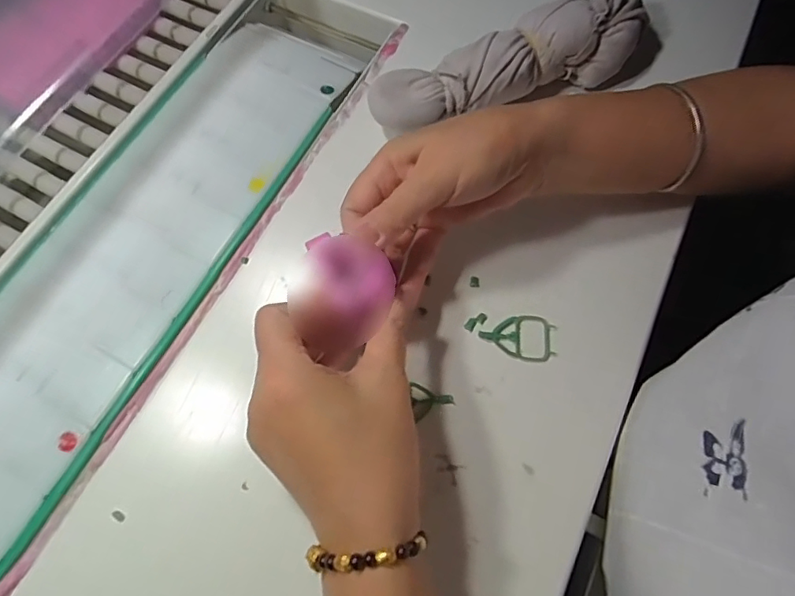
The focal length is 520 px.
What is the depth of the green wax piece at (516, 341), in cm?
32.2
